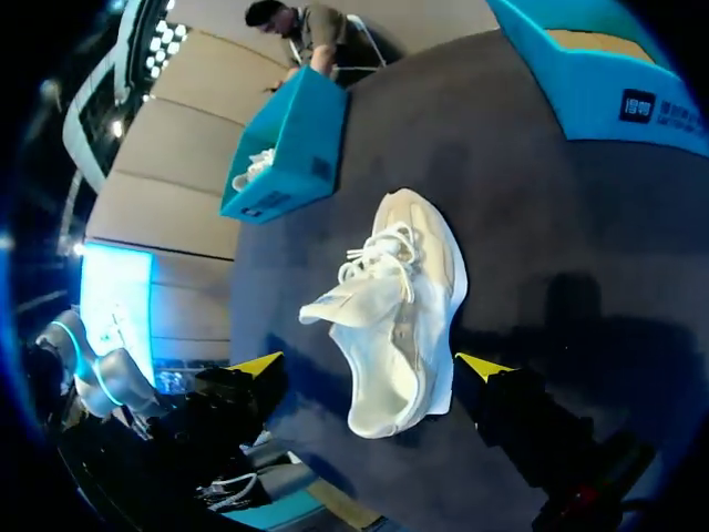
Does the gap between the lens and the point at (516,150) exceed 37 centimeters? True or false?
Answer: False.
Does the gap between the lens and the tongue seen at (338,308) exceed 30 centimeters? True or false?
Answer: False.
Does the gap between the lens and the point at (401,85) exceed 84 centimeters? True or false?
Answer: False.
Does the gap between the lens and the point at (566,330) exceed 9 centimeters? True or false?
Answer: True.
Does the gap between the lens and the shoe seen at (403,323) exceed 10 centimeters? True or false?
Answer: True.
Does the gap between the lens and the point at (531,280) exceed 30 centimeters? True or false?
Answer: False.
